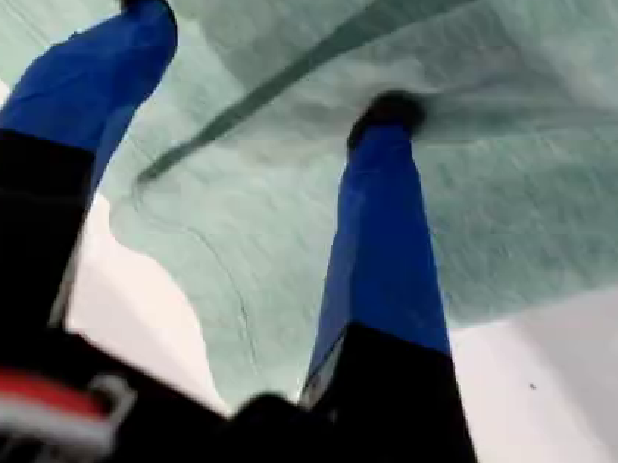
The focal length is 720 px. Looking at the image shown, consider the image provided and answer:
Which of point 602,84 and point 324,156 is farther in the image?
point 324,156

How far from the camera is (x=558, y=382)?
18.8 centimetres

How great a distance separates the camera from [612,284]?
15.9cm

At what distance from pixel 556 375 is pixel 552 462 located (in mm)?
34

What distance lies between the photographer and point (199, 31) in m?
0.179

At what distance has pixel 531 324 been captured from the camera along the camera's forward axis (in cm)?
18.0

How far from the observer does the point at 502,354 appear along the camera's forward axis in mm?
193

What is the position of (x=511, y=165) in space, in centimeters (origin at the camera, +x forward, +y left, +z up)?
(15.1, -4.3, 1.4)

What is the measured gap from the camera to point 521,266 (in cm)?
16.4

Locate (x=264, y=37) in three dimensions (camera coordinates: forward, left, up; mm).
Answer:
(170, 11, 46)

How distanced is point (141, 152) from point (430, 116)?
0.096 meters

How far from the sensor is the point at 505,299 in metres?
0.172

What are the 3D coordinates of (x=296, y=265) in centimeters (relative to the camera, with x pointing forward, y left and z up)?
(20.7, 0.4, -1.0)

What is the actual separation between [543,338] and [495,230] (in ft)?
0.130

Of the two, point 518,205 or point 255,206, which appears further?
point 255,206

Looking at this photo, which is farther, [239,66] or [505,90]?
[239,66]

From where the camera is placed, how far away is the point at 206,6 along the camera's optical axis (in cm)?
17.4

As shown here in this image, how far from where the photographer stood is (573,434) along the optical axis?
0.196 m

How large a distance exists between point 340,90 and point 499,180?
4.0 centimetres
